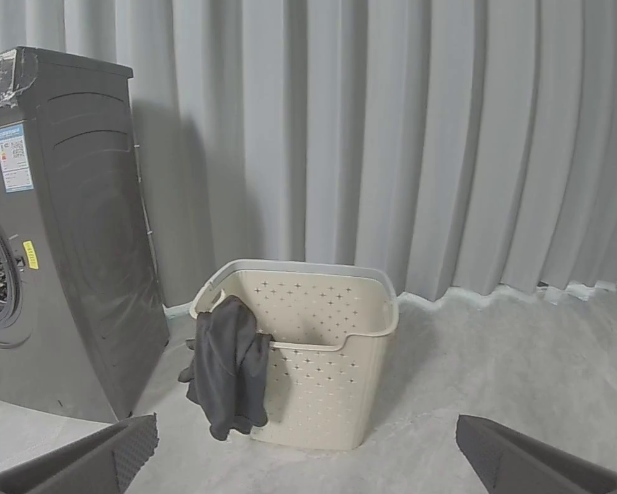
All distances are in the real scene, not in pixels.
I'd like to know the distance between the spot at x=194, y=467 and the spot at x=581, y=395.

Approximately 109.2 cm.

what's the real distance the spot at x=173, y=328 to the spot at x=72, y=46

Approximately 104.1 cm.

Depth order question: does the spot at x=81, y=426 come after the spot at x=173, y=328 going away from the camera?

Nope.

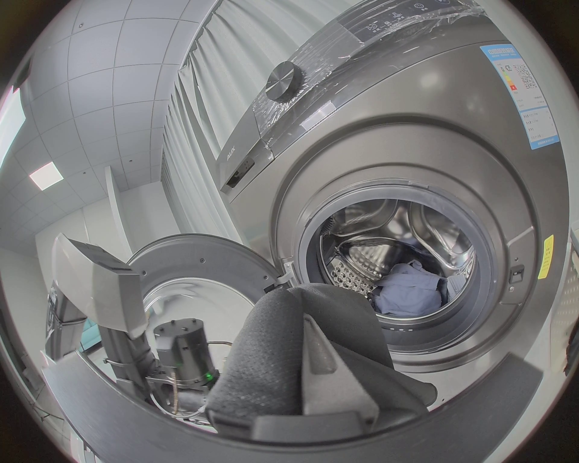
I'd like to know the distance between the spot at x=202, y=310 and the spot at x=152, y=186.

Approximately 469.2 cm.

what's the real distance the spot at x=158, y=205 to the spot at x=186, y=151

Approximately 274.2 cm.

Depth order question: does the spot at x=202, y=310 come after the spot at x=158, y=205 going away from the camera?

Nope.

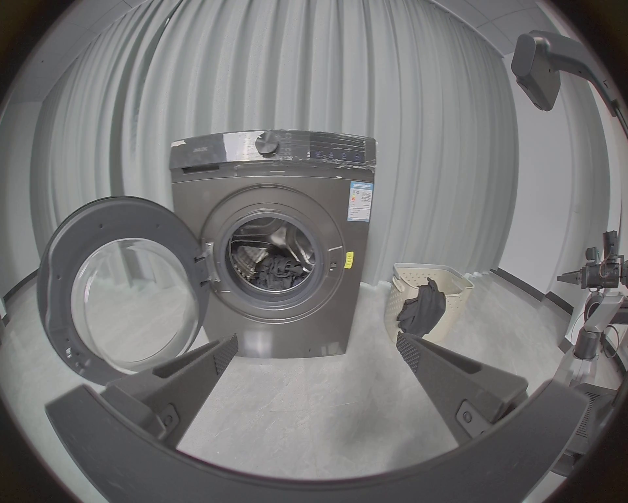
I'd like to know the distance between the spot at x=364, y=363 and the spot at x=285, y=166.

Approximately 82.2 cm.

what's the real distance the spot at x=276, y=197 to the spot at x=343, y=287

Approximately 35.1 cm.

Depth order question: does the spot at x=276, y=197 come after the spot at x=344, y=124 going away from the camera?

Nope.

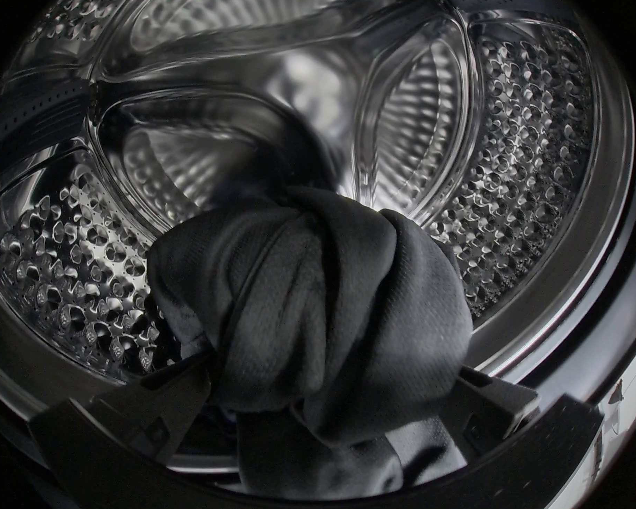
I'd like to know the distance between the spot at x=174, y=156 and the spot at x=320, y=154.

Approximately 15.8 cm.

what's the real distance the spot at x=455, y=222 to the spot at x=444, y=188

Approximately 6.1 cm.

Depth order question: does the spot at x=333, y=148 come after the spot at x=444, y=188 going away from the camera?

Nope.

